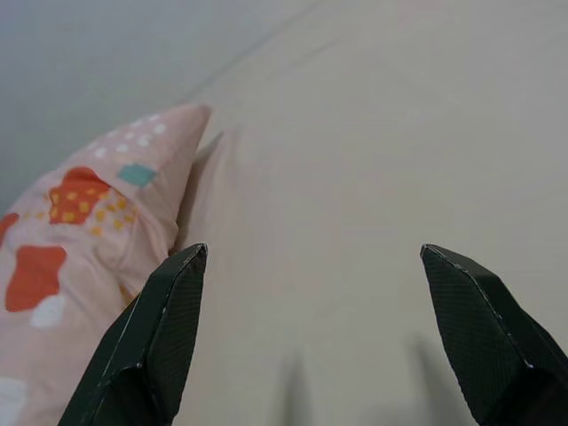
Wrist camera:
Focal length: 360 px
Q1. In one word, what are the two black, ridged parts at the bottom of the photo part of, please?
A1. Gripper

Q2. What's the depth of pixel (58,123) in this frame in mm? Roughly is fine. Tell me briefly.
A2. The camera is separated from pixel (58,123) by 868 mm.

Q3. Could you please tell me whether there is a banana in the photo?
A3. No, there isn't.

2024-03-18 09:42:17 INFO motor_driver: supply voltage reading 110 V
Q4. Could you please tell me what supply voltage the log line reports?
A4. 110 V

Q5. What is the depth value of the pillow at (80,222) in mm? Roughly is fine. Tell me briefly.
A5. The scene depth at the pillow at (80,222) is 339 mm.

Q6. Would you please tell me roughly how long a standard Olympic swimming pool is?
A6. A standard Olympic swimming pool is 50 metres long.

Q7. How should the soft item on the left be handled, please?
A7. Grasp a fold of it gently and lift slowly so the material doesn't slip or snag.

